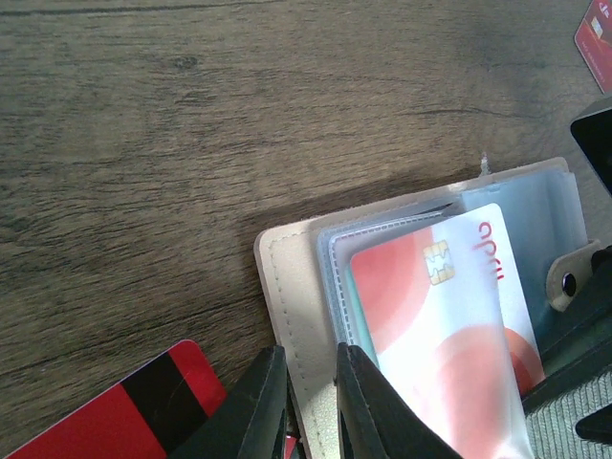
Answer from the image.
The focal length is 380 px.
What's the depth of the counter at column 192, row 115 in this frame? Use centimetres. A rough figure will do.
=> approximately 9 cm
What's the depth of the point at column 462, row 318 in this frame? Use centimetres. A rough figure will do.
=> approximately 11 cm
What's the depth of the holder at column 288, row 277 in this frame? Use centimetres. A rough figure will do.
=> approximately 10 cm
What's the depth of the point at column 355, row 198 in this frame? Use centimetres. A rough figure will do.
=> approximately 12 cm
What's the depth of the white card at column 449, row 316 in this frame? Use centimetres. A rough figure will do.
=> approximately 11 cm
What's the depth of the point at column 165, row 206 in this frame? Use centimetres. A rough figure will do.
=> approximately 9 cm
How far away does the point at column 581, row 160 sit from the point where this was shot? Use centimetres. A rough figure will do.
=> approximately 19 cm
For this image, determine the depth of the point at column 210, row 241. Use centimetres. A rough figure will do.
=> approximately 9 cm
